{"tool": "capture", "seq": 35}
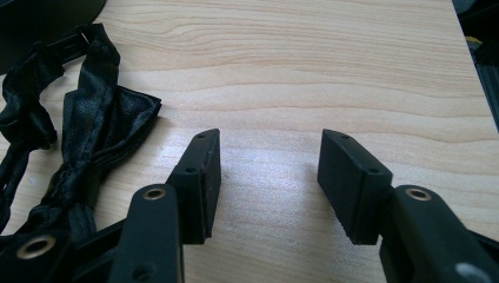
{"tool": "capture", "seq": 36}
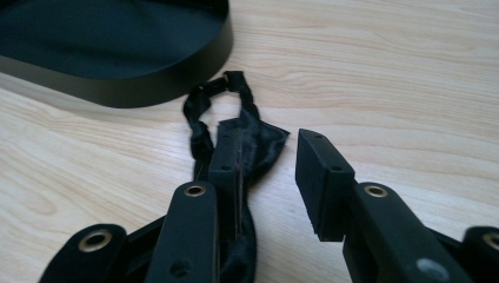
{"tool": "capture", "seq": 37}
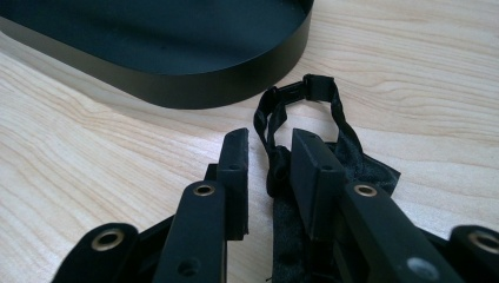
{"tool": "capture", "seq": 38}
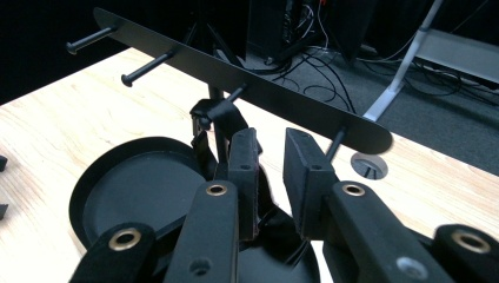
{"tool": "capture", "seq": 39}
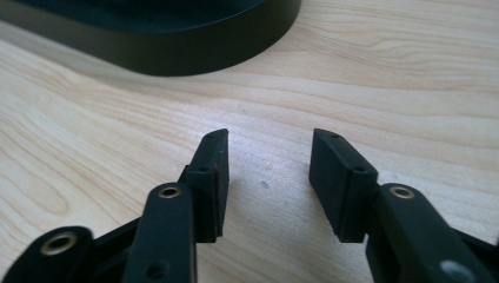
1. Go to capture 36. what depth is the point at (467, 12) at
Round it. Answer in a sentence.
The distance between the lens and the point at (467, 12) is 24 cm.
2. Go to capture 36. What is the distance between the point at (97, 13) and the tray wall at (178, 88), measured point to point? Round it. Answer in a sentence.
The actual distance between the point at (97, 13) and the tray wall at (178, 88) is close to 17 cm.
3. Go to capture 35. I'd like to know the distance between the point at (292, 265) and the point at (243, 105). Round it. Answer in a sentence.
The segment joining the point at (292, 265) and the point at (243, 105) has a length of 8 cm.
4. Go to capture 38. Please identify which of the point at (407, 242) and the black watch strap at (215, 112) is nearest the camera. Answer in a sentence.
When the point at (407, 242) and the black watch strap at (215, 112) are compared by distance to the camera, the closer is the point at (407, 242).
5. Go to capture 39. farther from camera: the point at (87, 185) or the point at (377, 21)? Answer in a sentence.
Of the point at (87, 185) and the point at (377, 21), the more remote from the camera is the point at (377, 21).
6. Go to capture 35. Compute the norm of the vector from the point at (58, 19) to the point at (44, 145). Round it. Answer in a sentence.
Measured in 3D, the distance from the point at (58, 19) to the point at (44, 145) is 8 cm.
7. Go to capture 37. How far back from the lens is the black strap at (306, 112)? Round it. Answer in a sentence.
The range from the camera to the black strap at (306, 112) is 15 cm.
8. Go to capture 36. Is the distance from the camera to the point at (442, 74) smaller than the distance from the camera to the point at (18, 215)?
no
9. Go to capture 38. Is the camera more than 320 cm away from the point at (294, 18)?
no
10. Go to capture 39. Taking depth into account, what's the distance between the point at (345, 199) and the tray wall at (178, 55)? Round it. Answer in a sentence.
The distance of the point at (345, 199) from the tray wall at (178, 55) is about 11 cm.
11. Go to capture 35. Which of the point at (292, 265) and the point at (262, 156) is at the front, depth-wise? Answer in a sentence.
Of the two, the point at (292, 265) and the point at (262, 156), the one nearest the camera is the point at (292, 265).
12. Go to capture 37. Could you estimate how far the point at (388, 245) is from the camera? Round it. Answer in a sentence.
The z-distance from the camera to the point at (388, 245) is 5 cm.
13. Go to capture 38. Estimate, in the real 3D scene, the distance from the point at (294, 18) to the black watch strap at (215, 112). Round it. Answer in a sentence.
The estimated distance from the black watch strap at (215, 112) to the point at (294, 18) is 170 cm.
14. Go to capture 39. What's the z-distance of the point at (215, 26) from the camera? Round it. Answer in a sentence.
The range from the camera to the point at (215, 26) is 12 cm.
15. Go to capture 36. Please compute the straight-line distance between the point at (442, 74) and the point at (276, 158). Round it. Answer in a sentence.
The direct distance between the point at (442, 74) and the point at (276, 158) works out to 15 cm.
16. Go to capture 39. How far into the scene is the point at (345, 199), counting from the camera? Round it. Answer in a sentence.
Seen from the camera, the point at (345, 199) lies at a depth of 7 cm.
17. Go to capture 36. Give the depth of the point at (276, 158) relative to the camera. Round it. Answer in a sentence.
The estimated depth of the point at (276, 158) from the camera is 16 cm.
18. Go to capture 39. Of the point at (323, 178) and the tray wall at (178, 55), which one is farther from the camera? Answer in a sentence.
Measured from the camera, the farther of the tray wall at (178, 55) and the point at (323, 178) is the tray wall at (178, 55).
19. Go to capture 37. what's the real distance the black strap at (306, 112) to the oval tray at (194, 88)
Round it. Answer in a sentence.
The straight-line distance between the black strap at (306, 112) and the oval tray at (194, 88) is 7 cm.
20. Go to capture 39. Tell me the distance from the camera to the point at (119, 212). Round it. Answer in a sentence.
The point at (119, 212) is at a depth of 11 cm.
